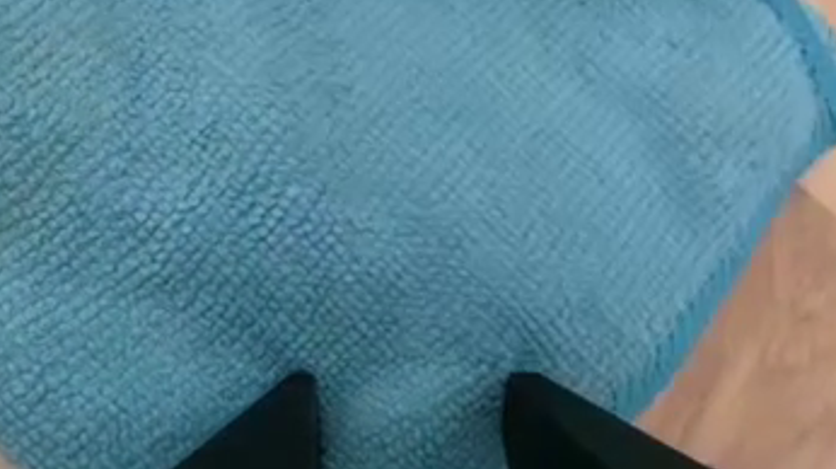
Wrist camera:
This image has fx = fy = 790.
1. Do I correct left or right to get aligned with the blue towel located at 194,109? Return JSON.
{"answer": "left"}
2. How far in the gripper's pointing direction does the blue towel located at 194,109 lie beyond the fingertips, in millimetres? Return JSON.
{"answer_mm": 12}
